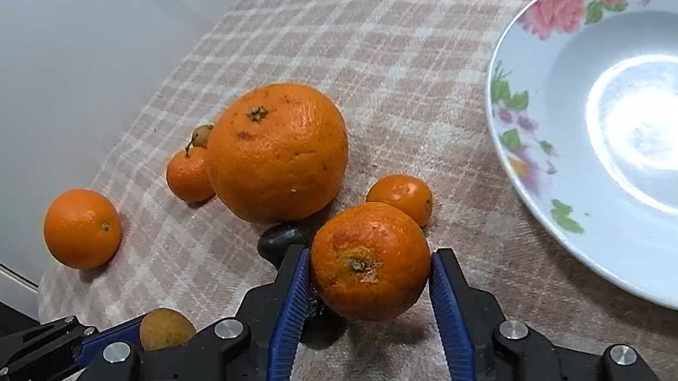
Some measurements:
Say someone nudges the plate located at 666,126 straight toward the middle of the picture. Would it slide left or right?
=> left
Would cropping away the right half of the photo leave the part of the plate located at 666,126 in it?
=> no
